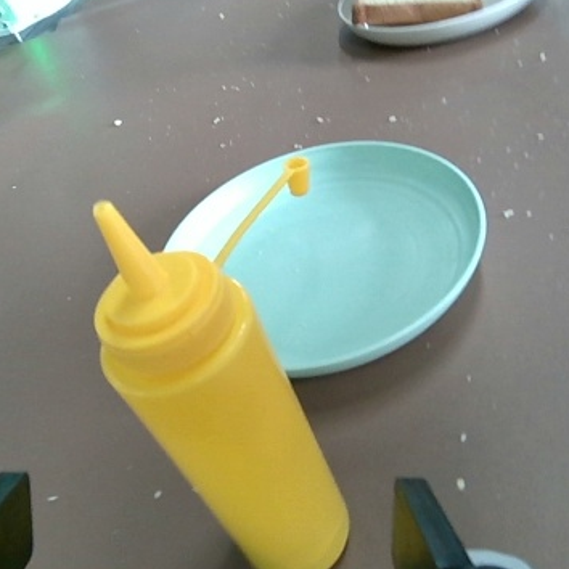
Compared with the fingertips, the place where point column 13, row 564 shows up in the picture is lower.
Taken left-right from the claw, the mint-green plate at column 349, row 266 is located 7 cm to the right.
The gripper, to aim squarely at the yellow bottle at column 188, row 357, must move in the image up.
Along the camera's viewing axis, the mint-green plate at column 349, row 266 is 38 cm out.
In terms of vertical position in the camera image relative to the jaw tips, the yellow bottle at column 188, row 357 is further up.
